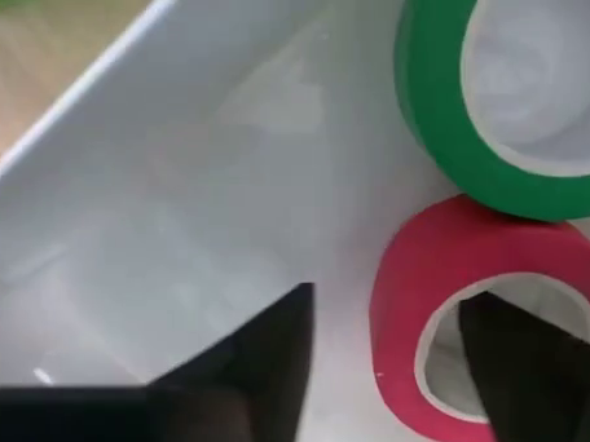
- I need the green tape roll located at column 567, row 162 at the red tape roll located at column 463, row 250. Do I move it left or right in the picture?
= left
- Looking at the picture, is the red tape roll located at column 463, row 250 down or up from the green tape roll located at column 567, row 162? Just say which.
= down
